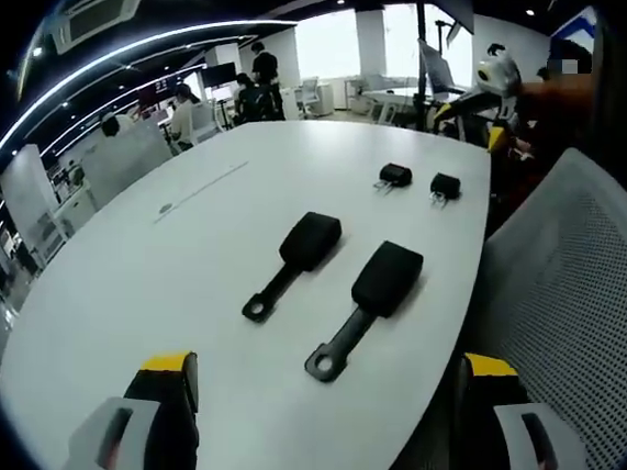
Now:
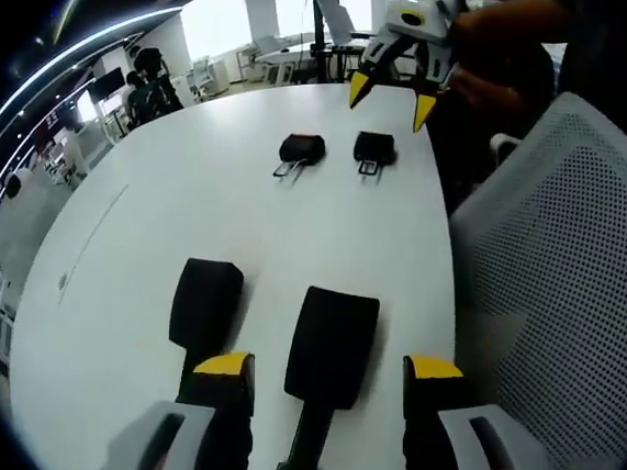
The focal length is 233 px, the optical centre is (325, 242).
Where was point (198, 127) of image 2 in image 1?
[311, 138]
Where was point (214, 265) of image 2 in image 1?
[327, 218]
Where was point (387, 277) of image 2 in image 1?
[432, 260]
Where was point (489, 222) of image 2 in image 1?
[509, 241]
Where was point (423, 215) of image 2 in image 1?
[467, 234]
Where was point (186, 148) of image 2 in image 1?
[304, 152]
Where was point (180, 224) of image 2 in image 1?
[297, 198]
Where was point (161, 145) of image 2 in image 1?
[281, 143]
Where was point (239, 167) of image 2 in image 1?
[348, 175]
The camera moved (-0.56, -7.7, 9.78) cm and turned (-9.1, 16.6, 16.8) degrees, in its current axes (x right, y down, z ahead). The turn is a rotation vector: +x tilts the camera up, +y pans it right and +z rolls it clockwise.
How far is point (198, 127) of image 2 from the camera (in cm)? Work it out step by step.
Match in image 1: (311, 138)
Lens distortion: too large to triangulate
Estimated depth: about 41.5 cm
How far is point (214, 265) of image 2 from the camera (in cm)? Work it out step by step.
Match in image 1: (327, 218)
Lens distortion: too large to triangulate
Estimated depth: about 16.9 cm
